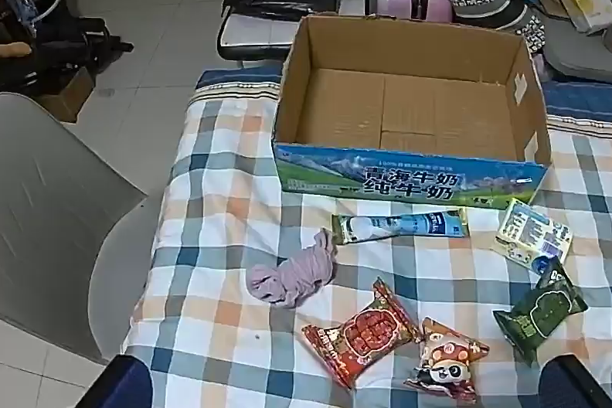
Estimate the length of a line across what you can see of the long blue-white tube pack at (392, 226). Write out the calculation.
Physical size ≈ 17.3 cm
Opposite edges: (333, 231), (466, 222)
Size in the image = √((466 − 333)² + (231 − 222)²) = 133 px
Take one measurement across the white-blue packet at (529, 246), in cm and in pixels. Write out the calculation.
Physical size ≈ 7.0 cm
Opposite edges: (521, 264), (545, 214)
Size in the image = √((545 − 521)² + (264 − 214)²) = 55 px
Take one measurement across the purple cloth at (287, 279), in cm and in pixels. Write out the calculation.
Physical size ≈ 10.9 cm
Opposite edges: (256, 298), (335, 252)
Size in the image = √((335 − 256)² + (298 − 252)²) = 91 px
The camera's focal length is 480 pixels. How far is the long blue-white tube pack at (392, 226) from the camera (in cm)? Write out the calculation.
Depth = focal length × physical size ÷ size in the image = 480 × 17.3 ÷ 133 = 62.4 cm
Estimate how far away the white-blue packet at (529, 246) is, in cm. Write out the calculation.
Depth = focal length × physical size ÷ size in the image = 480 × 7.0 ÷ 55 = 61.1 cm
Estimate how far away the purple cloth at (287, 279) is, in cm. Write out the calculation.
Depth = focal length × physical size ÷ size in the image = 480 × 10.9 ÷ 91 = 57.5 cm
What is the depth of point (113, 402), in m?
0.089
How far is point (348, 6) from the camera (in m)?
1.346
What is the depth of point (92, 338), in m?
0.877
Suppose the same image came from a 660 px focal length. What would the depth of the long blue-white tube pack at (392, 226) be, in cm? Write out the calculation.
Depth = focal length × physical size ÷ size in the image = 660 × 17.3 ÷ 133 = 85.8 cm
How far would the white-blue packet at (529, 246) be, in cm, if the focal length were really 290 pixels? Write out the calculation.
Depth = focal length × physical size ÷ size in the image = 290 × 7.0 ÷ 55 = 36.9 cm
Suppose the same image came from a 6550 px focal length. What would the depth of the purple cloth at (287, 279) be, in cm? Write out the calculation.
Depth = focal length × physical size ÷ size in the image = 6550 × 10.9 ÷ 91 = 784.6 cm
